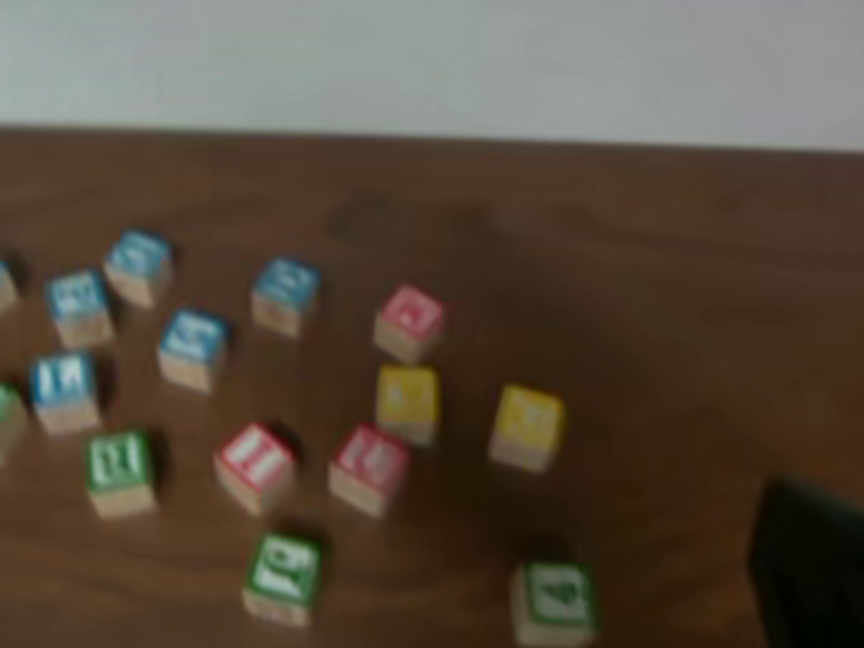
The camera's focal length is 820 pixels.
If a divider were set up midway between the green block located at <116, 455> and the cube located at <285, 571>, which compartment would the cube located at <285, 571> end up in, from the camera's view: right or left?
right

If a scanner read this picture from top to bottom, which of the green block located at <116, 455> or the cube located at <285, 571> would get scanned first?
the green block

Measuring horizontal pixel position from the image's left edge, is the cube located at <285, 571> nearer to that edge than the green block located at <116, 455>?
no

